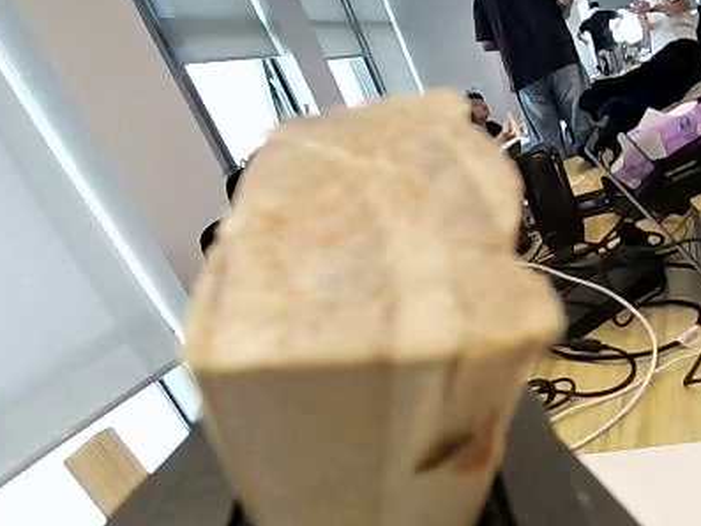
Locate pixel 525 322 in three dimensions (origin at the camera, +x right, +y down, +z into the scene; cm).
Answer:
(1.7, 0.6, 5.1)

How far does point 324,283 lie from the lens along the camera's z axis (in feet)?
0.185

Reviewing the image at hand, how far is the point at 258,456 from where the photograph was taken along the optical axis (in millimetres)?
57

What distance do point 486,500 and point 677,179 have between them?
118.3 cm

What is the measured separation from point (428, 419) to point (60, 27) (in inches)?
80.90

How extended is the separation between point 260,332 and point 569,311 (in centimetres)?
74.4

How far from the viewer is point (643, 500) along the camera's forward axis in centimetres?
38.1

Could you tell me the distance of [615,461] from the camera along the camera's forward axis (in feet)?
1.427

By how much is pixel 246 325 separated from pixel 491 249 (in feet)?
0.088

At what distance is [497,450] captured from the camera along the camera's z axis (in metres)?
0.058

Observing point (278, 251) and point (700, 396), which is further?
point (700, 396)

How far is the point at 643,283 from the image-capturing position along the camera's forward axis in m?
0.735

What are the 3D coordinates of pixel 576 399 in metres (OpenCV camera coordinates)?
(0.247, 0.149, 0.563)

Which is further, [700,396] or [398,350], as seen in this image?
[700,396]

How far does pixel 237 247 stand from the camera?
0.200ft

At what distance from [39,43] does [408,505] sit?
6.537 feet

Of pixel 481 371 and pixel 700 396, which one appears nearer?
pixel 481 371

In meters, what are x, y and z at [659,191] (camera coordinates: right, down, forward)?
(0.606, -0.138, 1.058)

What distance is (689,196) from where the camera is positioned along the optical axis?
1051 millimetres

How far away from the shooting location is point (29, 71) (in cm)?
176.9
